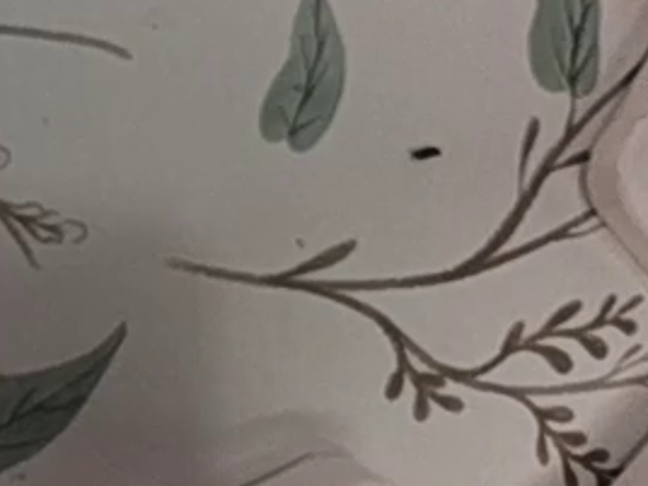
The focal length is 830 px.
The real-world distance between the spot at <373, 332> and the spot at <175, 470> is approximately 1.3 inches.
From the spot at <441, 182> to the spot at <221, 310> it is 1.4 inches.
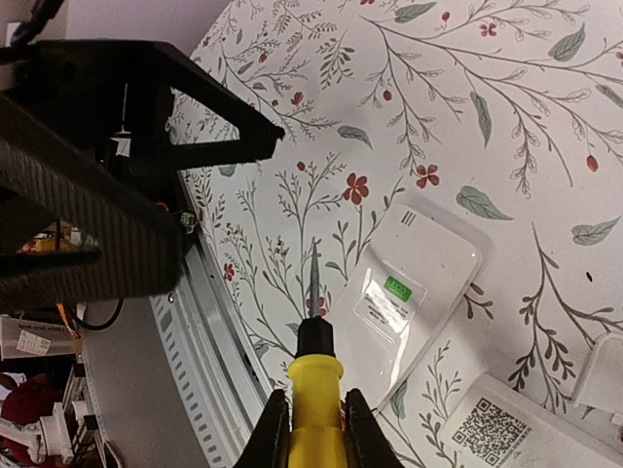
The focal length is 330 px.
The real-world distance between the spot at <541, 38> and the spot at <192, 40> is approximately 17.5 inches.
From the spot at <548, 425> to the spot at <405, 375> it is 3.2 inches.
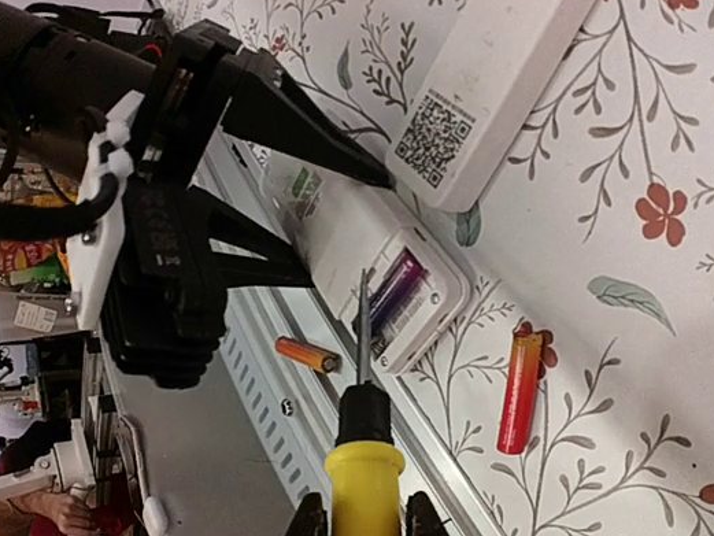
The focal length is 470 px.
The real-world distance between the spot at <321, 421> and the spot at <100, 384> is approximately 25.7 inches.
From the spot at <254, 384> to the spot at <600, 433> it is 8.5 inches.
